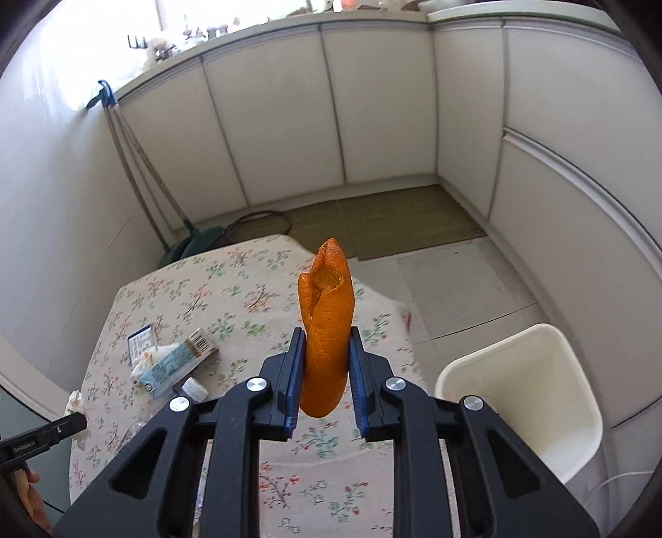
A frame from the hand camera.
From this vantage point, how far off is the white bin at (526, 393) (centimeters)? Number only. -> 31.6
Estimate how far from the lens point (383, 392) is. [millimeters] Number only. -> 73
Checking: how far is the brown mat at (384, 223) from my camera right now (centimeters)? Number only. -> 91.4
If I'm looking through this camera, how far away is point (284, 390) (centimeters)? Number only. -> 7.4
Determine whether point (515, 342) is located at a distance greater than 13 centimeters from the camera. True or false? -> true
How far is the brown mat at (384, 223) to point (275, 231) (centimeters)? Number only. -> 42.3
